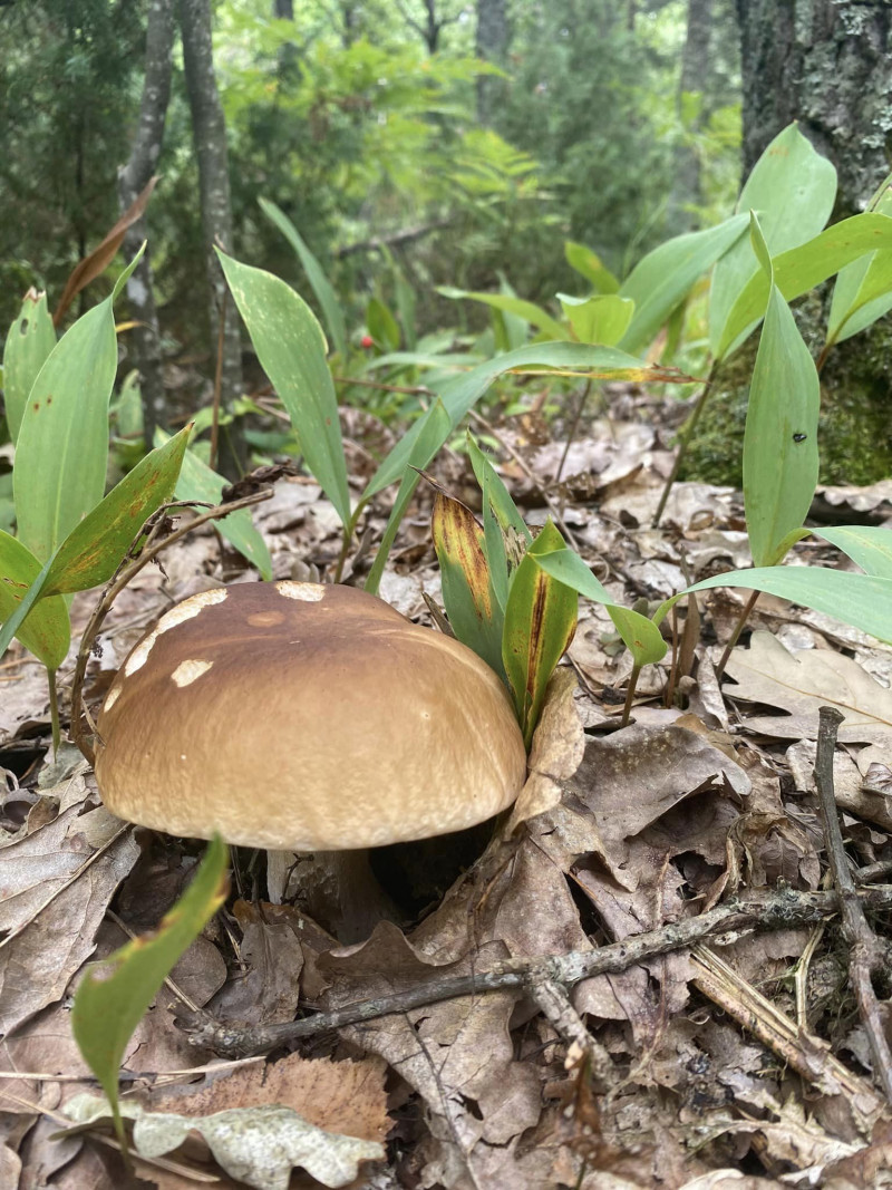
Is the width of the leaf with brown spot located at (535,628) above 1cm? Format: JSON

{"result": true}

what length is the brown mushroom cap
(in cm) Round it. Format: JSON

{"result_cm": 11}

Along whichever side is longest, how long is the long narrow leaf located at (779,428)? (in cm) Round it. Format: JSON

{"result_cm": 11}

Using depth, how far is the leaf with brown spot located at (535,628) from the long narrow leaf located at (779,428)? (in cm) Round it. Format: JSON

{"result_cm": 11}

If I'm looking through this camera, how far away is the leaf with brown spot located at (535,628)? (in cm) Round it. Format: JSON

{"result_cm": 28}

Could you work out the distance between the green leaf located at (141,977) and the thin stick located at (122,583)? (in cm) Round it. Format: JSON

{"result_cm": 12}

